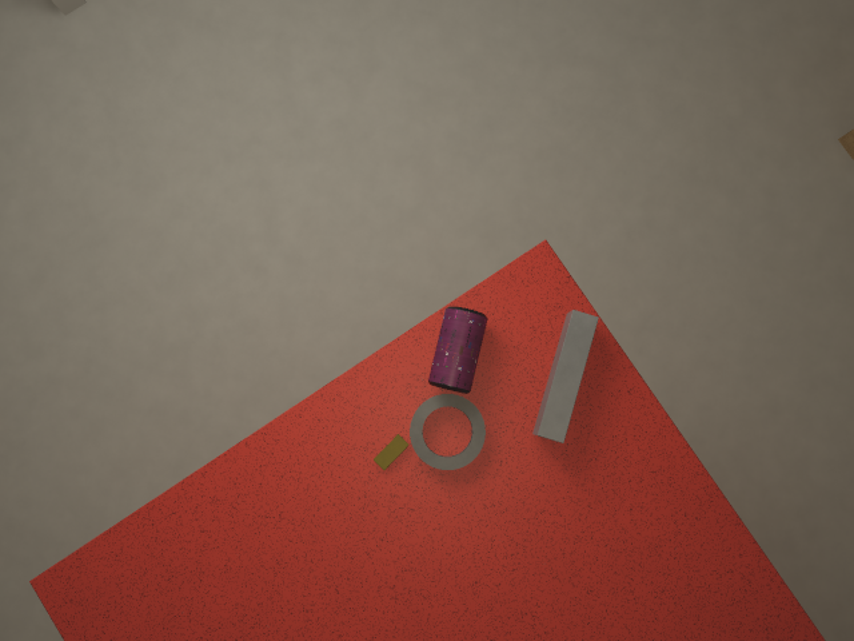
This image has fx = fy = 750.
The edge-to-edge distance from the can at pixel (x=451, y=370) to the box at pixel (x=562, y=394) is 0.111 m.
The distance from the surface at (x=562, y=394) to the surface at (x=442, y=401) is 0.180 m.
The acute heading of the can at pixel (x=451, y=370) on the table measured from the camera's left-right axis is 76°.
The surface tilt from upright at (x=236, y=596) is 90°.
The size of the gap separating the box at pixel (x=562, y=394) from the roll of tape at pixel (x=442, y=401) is 0.074 m.
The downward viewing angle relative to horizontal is 83°.
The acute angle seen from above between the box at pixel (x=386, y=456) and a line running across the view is 46°.
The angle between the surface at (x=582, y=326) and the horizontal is 0°.
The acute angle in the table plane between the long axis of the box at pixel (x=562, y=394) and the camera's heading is 16°.
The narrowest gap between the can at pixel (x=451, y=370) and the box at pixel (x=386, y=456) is 0.090 m.
